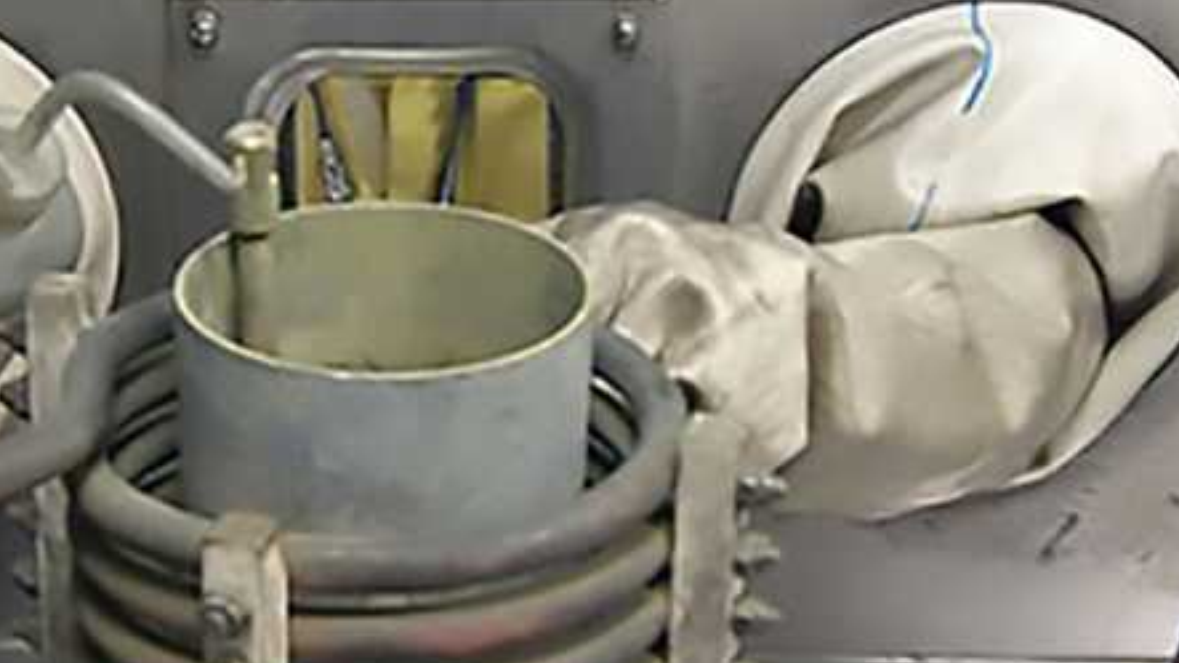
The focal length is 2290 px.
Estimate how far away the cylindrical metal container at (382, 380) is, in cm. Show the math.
Edge pixels: (175, 373), (592, 373)
True span ≈ 12.3 cm
Apparent span = 592 − 175 = 417 px
Depth = focal length × true span / apparent span = 2290 × 12.3 / 417 = 67.5 cm
